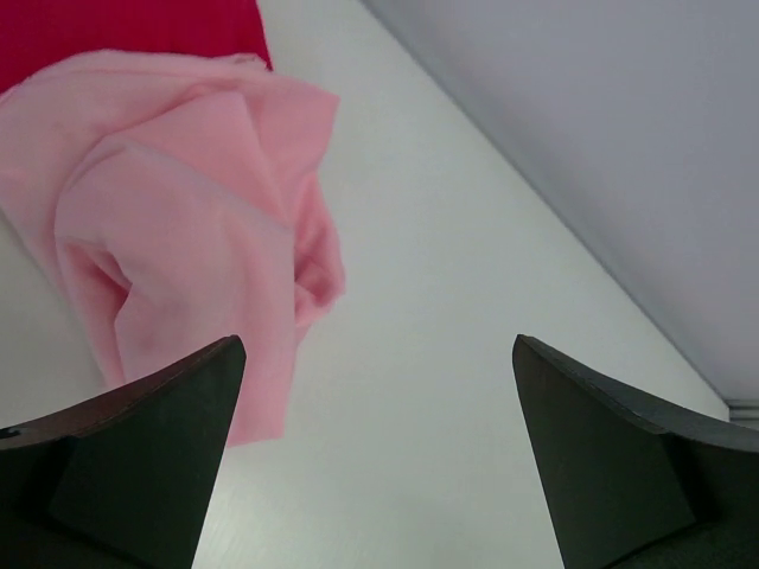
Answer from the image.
If I wanted my jaws lined up with the red t-shirt at pixel x=131, y=26, how far would I slide sideways in cm? Format: JSON Positive means right.
Answer: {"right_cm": -14.4}
Where's the pink t-shirt at pixel x=202, y=237 relative to the claw, left or right? Format: JSON
Answer: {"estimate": "left"}
Tell me the along-axis distance from the gripper's tips to the pink t-shirt at pixel x=202, y=237. In cm, please. Format: JSON
Answer: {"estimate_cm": 9.3}
What's the approach-axis offset to the red t-shirt at pixel x=131, y=26 from the fingertips in cm? Format: JSON
Answer: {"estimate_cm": 20.6}
